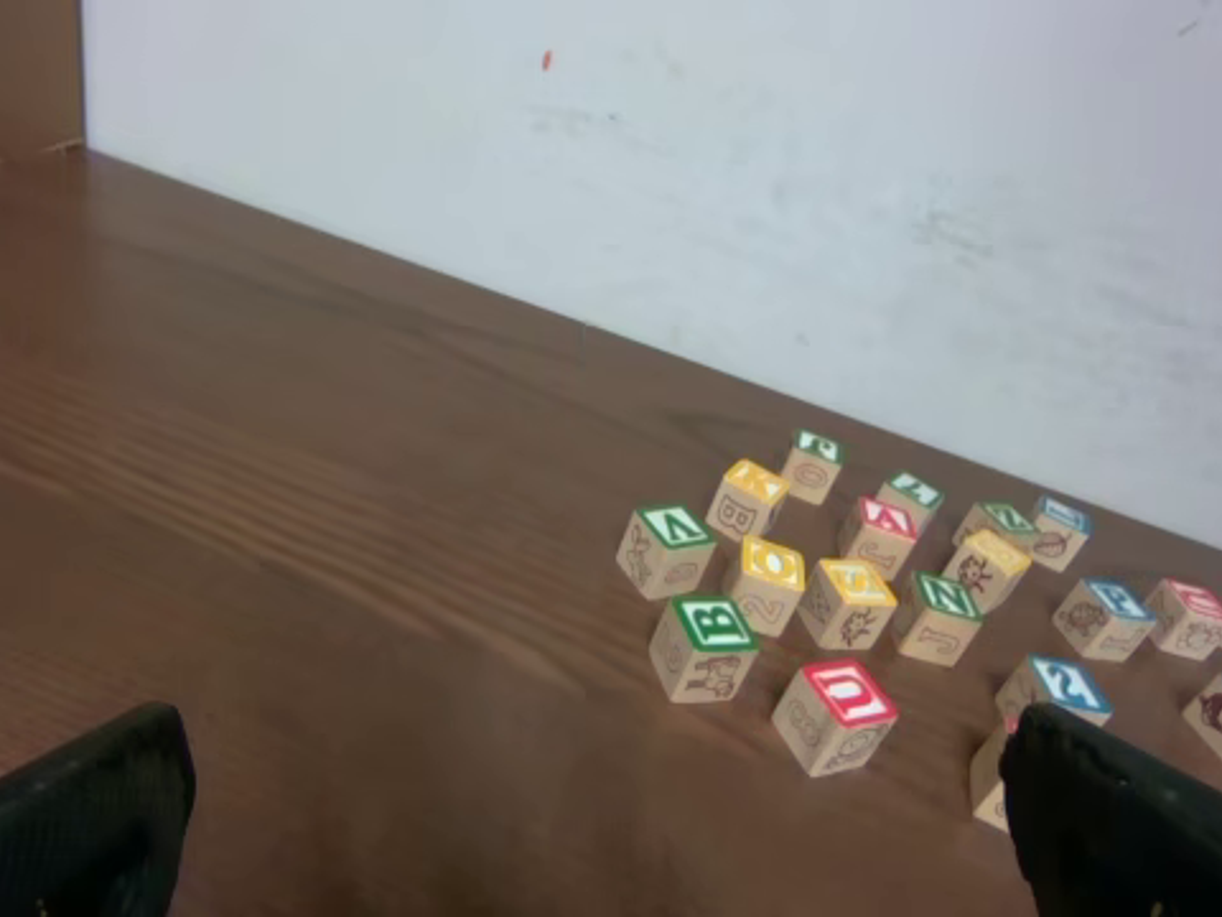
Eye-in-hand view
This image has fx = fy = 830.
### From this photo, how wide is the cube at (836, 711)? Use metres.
0.042

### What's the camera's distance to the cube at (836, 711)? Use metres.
0.308

